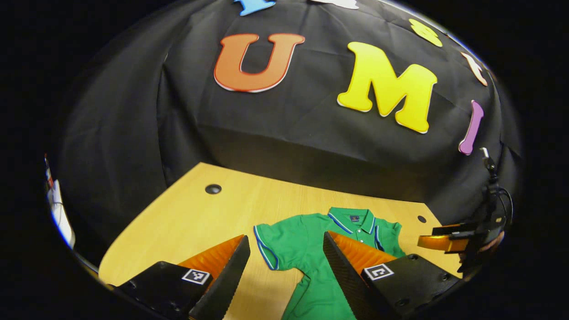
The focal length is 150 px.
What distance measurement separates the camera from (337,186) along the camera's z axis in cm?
43.8

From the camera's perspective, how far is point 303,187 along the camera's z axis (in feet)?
1.376

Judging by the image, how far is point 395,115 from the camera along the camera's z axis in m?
0.317

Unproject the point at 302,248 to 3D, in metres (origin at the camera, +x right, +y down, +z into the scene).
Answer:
(0.036, 0.198, 0.239)

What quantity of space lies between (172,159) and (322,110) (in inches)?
20.69

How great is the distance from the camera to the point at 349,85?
318 millimetres

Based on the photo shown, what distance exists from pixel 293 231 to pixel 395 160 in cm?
38.8

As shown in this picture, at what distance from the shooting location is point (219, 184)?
0.359 meters

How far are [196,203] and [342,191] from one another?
426mm

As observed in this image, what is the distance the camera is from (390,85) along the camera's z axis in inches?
11.13

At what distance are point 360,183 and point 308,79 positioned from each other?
1.265 feet

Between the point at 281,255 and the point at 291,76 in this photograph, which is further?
the point at 291,76

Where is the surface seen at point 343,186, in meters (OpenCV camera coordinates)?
(0.189, 0.096, 0.436)

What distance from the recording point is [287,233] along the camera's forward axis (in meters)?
0.266

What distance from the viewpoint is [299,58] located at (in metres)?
0.293

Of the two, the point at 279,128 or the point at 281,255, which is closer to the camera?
the point at 281,255

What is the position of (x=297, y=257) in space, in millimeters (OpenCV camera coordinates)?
(26, 207, 216)

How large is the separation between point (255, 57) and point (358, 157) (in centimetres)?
43.3

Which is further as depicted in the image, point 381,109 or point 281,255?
point 381,109

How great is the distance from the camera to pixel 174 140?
386 millimetres

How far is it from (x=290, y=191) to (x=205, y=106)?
0.364 m
